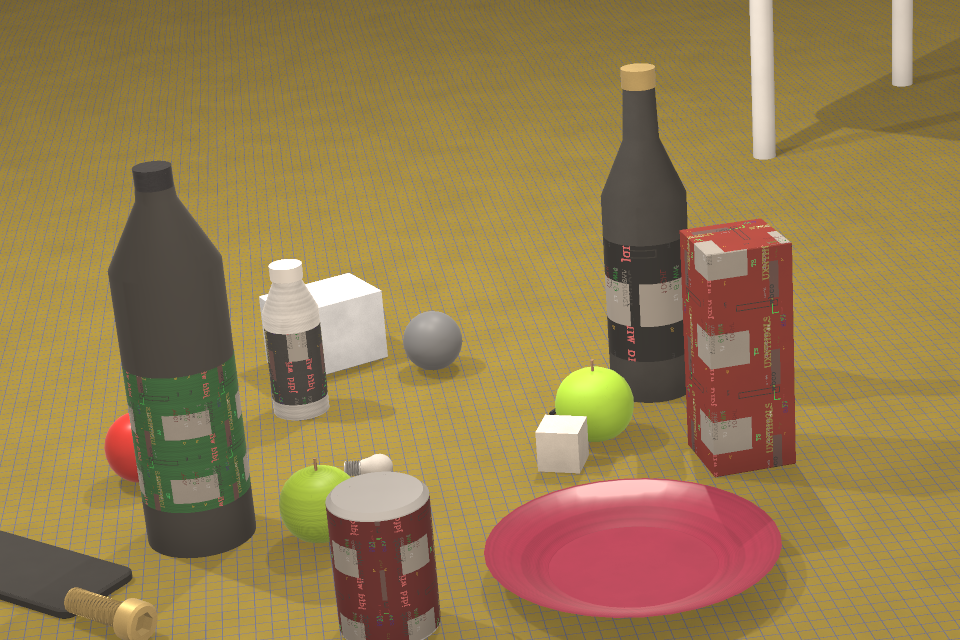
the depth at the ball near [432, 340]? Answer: about 1.86 meters
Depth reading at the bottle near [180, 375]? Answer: about 1.51 meters
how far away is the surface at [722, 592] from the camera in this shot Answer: about 1.42 meters
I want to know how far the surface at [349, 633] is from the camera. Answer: about 1.41 meters
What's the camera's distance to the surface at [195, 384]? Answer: about 1.51 meters
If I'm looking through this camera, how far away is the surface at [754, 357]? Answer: about 1.60 meters
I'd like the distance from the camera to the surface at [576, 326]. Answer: about 1.97 meters
